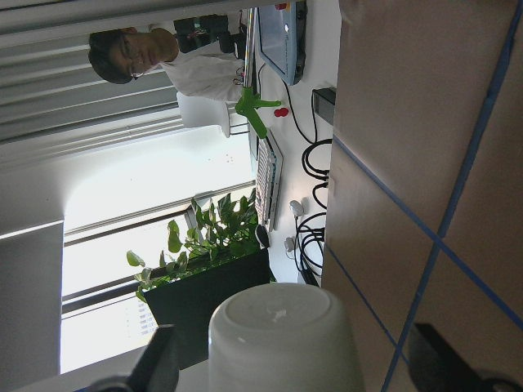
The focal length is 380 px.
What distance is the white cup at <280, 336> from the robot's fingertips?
26 mm
